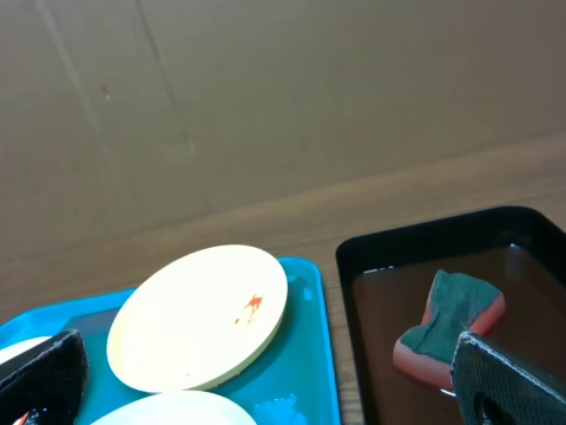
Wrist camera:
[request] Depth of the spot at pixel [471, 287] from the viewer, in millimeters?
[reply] Roughly 306 millimeters.
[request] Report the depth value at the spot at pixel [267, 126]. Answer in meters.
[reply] Roughly 0.594 meters.
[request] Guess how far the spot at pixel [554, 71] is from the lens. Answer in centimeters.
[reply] Roughly 55.1 centimeters.
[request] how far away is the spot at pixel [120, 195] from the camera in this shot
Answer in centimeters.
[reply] Roughly 64.9 centimeters.
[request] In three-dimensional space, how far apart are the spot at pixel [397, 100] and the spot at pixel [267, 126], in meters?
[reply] Roughly 0.199 meters.
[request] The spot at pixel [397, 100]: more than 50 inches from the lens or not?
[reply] No.
